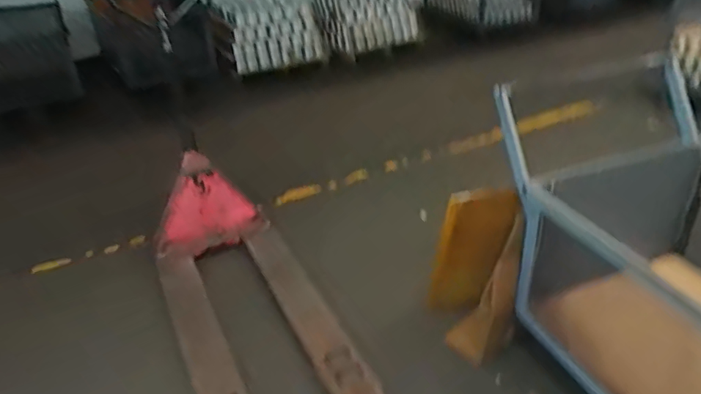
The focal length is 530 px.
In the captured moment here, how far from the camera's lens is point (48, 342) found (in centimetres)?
181.0

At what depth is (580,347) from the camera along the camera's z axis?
1.527 metres

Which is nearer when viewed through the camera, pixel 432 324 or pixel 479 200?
pixel 479 200

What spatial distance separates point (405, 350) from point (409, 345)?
0.074ft

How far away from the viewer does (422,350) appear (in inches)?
69.44

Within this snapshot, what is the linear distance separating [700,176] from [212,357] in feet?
5.983

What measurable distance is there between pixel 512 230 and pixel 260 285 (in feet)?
3.109

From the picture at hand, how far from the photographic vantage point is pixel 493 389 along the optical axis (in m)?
1.706

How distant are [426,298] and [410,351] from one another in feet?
0.607

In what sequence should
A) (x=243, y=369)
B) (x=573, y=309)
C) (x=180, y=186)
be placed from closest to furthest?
1. (x=573, y=309)
2. (x=243, y=369)
3. (x=180, y=186)

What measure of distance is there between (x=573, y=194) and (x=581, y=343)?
43.7 cm

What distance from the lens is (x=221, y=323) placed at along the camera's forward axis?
201.0cm

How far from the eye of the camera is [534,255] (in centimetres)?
164.4

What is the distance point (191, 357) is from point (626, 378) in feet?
4.772

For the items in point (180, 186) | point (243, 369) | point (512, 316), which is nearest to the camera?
point (512, 316)

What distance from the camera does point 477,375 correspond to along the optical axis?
172.3 centimetres

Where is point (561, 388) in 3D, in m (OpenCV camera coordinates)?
(0.649, 0.590, 1.645)

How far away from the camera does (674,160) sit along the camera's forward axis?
1.590 m

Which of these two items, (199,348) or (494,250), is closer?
(494,250)

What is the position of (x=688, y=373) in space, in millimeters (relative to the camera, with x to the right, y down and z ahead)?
(762, 399, 1203)

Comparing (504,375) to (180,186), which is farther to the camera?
(180,186)

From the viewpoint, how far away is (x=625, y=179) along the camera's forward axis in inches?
63.63

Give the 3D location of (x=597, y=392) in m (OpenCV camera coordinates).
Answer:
(0.682, 0.542, 1.477)
